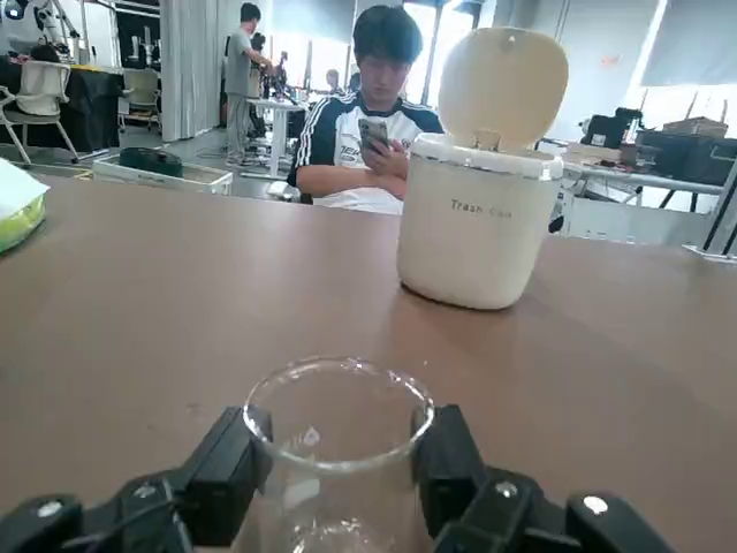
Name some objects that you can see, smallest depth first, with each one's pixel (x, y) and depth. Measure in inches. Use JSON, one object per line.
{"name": "white trash can", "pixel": [478, 206], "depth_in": 14.0}
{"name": "green plastic package", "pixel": [15, 228], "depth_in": 15.0}
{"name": "white desk", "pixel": [631, 179], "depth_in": 86.2}
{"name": "black storage box", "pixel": [704, 159], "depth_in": 87.1}
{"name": "white chair", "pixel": [38, 100], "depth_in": 141.6}
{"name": "gray curtain", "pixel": [696, 42], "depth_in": 165.0}
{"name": "white desk", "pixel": [280, 110], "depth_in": 189.8}
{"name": "gray curtain", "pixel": [191, 57], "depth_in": 218.7}
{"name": "white chair", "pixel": [142, 90], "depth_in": 227.9}

